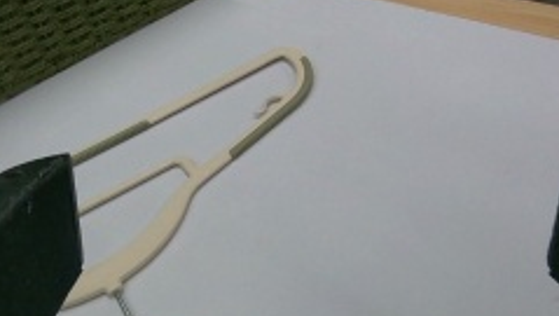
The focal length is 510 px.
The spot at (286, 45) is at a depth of 43.1 cm.
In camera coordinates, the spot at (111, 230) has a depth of 29.6 cm.
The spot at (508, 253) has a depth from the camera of 25.1 cm.
